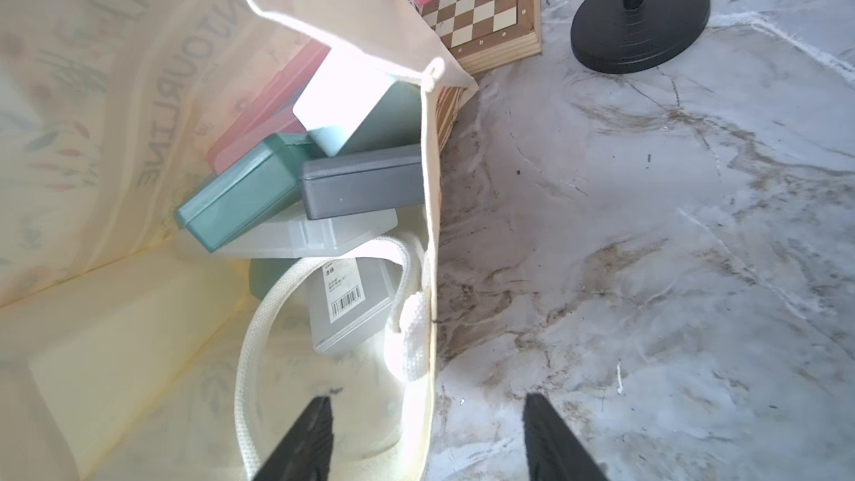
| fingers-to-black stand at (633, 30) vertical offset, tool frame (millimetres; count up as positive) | 68 |
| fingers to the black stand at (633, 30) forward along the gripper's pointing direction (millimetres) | 305 |
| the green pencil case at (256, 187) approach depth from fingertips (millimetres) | 123 |
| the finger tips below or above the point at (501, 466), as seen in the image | above |
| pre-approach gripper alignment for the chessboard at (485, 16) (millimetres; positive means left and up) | -61, 76 |
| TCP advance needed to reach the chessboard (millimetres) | 402 |
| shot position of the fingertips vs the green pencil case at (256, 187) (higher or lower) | lower |
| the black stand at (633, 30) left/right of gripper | right |
